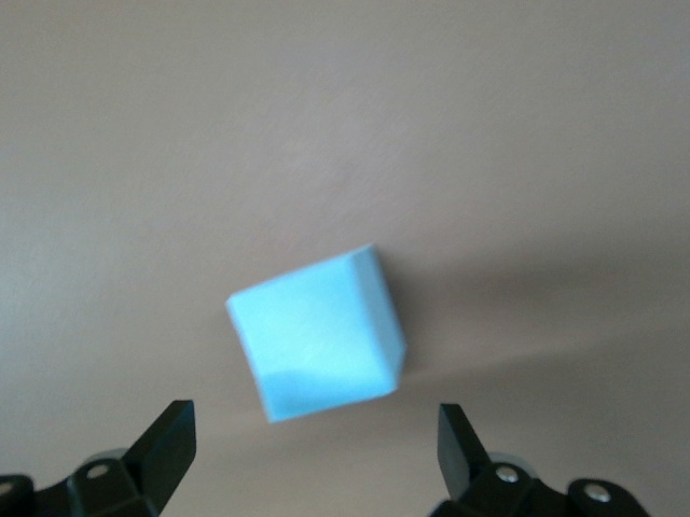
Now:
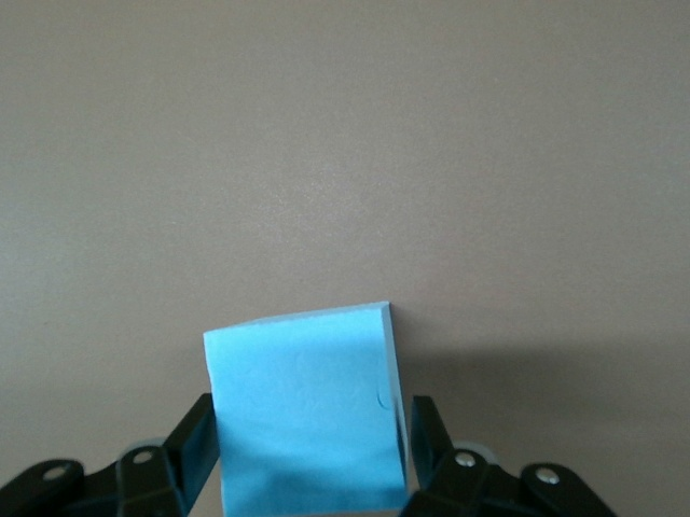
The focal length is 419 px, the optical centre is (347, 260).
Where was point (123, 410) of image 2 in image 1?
[187, 370]
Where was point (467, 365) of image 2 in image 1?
[446, 283]
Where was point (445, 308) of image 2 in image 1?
[421, 240]
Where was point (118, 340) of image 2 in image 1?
[168, 318]
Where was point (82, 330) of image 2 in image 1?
[139, 315]
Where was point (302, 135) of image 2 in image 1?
[272, 117]
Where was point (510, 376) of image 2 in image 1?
[483, 285]
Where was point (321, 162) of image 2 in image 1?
[293, 137]
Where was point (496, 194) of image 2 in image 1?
[446, 133]
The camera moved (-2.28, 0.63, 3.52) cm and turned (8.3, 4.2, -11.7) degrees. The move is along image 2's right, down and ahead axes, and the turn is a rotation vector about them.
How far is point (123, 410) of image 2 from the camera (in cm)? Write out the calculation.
In image 1: (187, 370)
Lens distortion: small
With the camera's turn undone = (187, 370) rotated by (-8.3, -4.2, 11.7) degrees = (115, 401)
Disparity in y = 401 - 410 = -9 px, too small to triangulate
Estimated depth ≈ 20.0 cm
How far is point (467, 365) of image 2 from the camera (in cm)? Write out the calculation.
In image 1: (446, 283)
Lens distortion: small
With the camera's turn undone = (446, 283) rotated by (-8.3, -4.2, 11.7) degrees = (403, 360)
Disparity in x = 403 - 467 = -64 px
Pixels from centre = 403 - 347 = 56 px
Depth = (focal length * move right - pixels from centre * move ahead) / disparity = (419 * (-2.28) - 56 * 3.52) / (-64) = (-955.32 - 197.12) / (-64) = -1152.44 / (-64) = 18.0 cm
